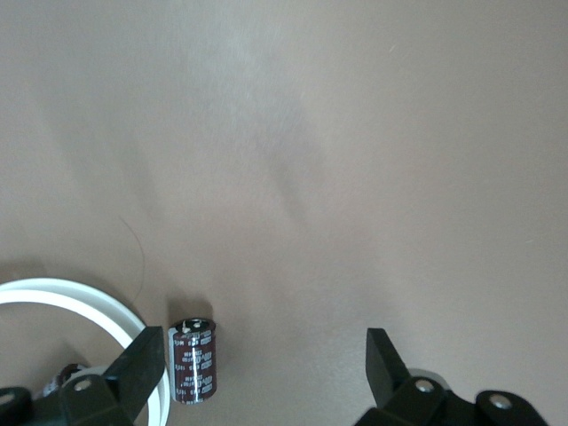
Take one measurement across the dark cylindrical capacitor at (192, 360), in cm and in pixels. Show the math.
Real size ≈ 5.2 cm
Opposite edges: (191, 319), (194, 403)
Size in the image = √((194 - 191)² + (403 - 319)²) = 84 px
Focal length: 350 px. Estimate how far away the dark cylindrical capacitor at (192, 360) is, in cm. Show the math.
Distance from the camera = focal length · real size / size in the image = 350 · 5.2 / 84 = 21.7 cm
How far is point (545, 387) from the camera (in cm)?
25.5
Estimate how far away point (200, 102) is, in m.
0.224
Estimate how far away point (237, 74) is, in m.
0.223
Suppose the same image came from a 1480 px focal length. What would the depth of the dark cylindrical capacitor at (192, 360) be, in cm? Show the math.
Distance from the camera = focal length · real size / size in the image = 1480 · 5.2 / 84 = 91.6 cm
